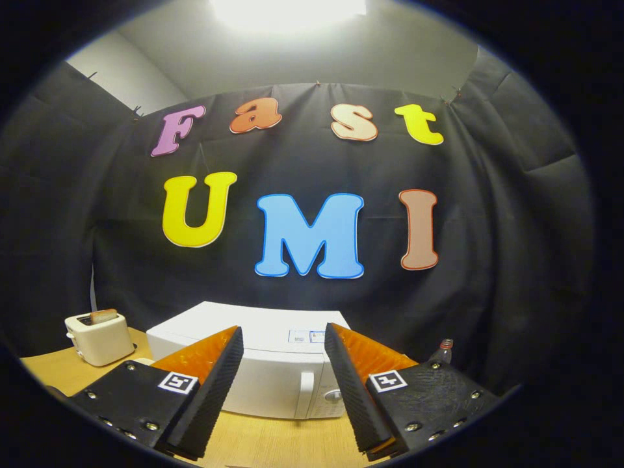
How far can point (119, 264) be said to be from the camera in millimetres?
605

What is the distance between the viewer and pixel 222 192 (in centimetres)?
67.4

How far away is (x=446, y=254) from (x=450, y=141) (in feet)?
1.802

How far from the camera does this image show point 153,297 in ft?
2.012

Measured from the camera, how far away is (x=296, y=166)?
0.681 meters

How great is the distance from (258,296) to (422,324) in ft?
1.859

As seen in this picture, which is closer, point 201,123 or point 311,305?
point 311,305

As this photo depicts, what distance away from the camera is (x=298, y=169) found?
2.224ft

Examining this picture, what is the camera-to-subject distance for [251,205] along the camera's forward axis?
666mm

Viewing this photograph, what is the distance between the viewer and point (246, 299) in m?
0.626

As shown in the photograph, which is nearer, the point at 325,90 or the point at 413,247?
the point at 413,247

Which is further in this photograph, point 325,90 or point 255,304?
point 325,90

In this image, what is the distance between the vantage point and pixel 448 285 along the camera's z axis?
59.2 centimetres

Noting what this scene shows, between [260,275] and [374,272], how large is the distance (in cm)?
34.8

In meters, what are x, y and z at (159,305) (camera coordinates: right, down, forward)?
(-0.571, 0.313, 0.612)

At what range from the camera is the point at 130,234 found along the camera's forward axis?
628 millimetres

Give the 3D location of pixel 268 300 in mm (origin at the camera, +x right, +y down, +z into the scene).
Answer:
(-131, 239, 624)

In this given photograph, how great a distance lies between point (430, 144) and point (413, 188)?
0.269 metres

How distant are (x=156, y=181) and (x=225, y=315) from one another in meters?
0.681

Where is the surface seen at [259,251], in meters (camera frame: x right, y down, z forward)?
(-0.164, 0.061, 0.645)

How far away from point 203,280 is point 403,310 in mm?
674
